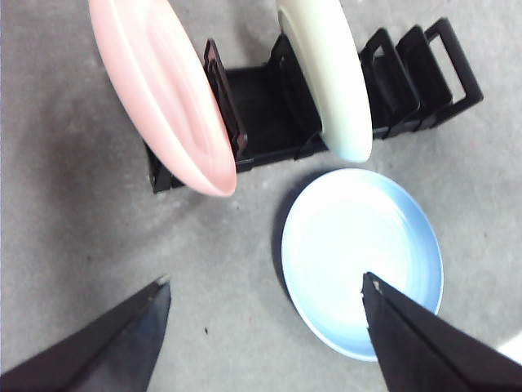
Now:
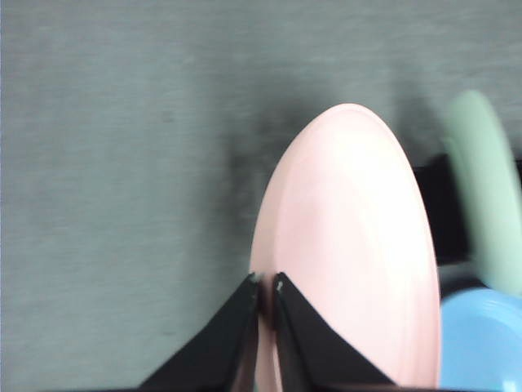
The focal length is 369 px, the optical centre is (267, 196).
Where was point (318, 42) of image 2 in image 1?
out of view
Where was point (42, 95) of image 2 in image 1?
out of view
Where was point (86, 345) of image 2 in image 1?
out of view
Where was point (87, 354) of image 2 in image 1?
out of view
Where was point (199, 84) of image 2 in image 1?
out of view
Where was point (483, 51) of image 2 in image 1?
out of view
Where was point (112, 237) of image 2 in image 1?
out of view
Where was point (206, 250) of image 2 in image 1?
[26, 174]
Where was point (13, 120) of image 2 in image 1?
out of view
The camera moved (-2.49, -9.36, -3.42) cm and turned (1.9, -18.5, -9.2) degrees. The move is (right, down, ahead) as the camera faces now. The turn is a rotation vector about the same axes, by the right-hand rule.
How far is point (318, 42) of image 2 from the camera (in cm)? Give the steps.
In image 1: out of view, so can't triangulate
Depth ≈ 50.9 cm
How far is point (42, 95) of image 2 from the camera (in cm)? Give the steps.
In image 1: out of view, so can't triangulate
Depth ≈ 45.1 cm
